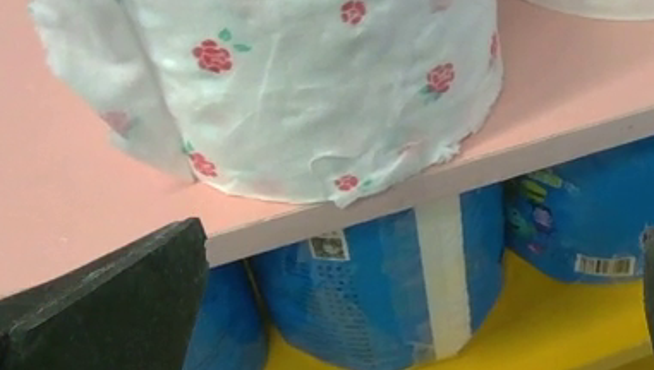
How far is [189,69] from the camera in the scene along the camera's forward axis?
179 millimetres

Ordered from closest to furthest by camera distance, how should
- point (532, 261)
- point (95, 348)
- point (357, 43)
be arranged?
point (95, 348) → point (357, 43) → point (532, 261)

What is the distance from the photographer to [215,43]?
17.0cm

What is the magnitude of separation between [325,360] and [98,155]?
0.444 feet

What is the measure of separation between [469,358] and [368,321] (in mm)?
55

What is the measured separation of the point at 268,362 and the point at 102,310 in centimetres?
21.8

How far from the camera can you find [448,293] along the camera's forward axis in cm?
28.2

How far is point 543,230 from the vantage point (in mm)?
310

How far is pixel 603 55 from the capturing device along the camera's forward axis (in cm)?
22.8

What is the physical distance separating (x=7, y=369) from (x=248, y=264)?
0.208 meters

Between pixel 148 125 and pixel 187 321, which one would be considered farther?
pixel 148 125

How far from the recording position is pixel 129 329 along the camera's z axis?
0.123m

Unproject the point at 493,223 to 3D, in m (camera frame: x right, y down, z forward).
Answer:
(0.065, 0.015, 0.286)

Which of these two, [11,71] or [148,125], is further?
[11,71]

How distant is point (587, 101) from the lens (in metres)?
0.214

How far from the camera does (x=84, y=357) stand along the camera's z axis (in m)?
0.110

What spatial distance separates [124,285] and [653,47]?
182 millimetres

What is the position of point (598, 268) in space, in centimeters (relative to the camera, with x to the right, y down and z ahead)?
(11.6, 3.6, 30.8)

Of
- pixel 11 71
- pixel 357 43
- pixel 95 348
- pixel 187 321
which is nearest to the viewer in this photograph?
pixel 95 348

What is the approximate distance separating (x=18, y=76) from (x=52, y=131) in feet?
0.123

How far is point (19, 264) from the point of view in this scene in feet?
0.676

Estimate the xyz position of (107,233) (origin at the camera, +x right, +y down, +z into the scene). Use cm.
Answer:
(-5.7, 1.3, 20.9)

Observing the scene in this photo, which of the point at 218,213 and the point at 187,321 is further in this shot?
the point at 218,213
